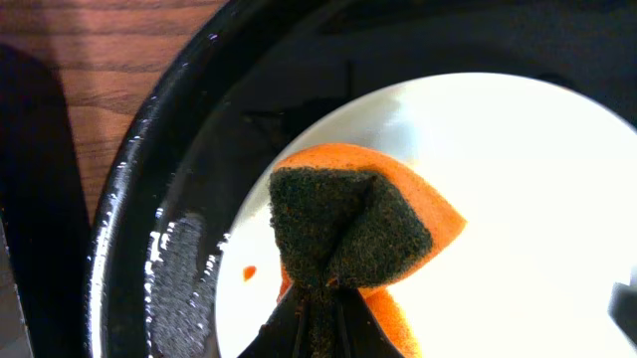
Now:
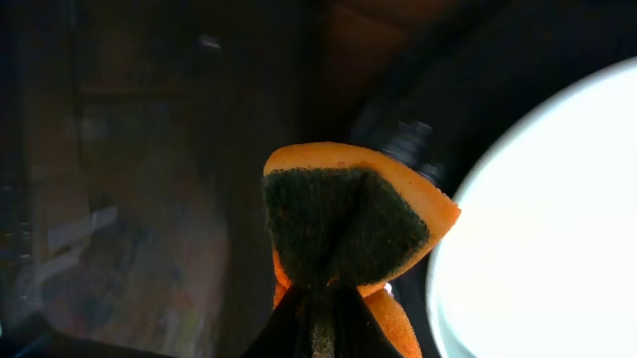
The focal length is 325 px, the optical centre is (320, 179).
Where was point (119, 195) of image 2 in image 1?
out of view
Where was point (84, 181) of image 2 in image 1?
out of view
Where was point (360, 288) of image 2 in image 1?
on the gripper
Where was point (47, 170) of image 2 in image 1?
out of view
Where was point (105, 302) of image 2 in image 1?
out of view
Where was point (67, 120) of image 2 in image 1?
out of view
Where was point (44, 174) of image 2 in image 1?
out of view
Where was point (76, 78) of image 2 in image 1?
out of view
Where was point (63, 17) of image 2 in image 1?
out of view
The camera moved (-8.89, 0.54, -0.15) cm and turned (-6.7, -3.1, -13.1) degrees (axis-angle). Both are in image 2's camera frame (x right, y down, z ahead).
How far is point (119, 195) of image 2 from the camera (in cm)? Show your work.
Same point in image 1: out of view, so can't triangulate
Estimated depth ≈ 16.8 cm
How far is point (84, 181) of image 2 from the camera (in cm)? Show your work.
Same point in image 1: out of view, so can't triangulate
Estimated depth ≈ 16.8 cm
